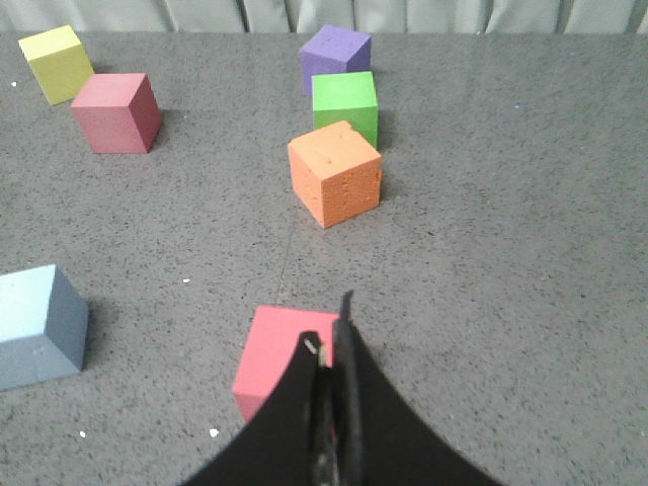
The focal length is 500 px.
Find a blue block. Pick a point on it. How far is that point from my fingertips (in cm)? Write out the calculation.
Where the fingertips would meet: pixel (333, 368), depth ≈ 11.7 cm
Blue block: pixel (35, 323), depth ≈ 32.9 cm
Ahead = object depth - fingertip depth = 32.9 - 11.7 = 21.2 cm
Right of the fingertips ≈ -18.9 cm
Down from the fingertips ≈ 2.8 cm
Straight-line distance = √(ahead² + right² + down²) = √(21.2² + (-18.9)² + 2.8²) = 28.5 cm
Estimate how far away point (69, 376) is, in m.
0.37
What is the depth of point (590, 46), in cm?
62.9
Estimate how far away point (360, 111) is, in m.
0.47
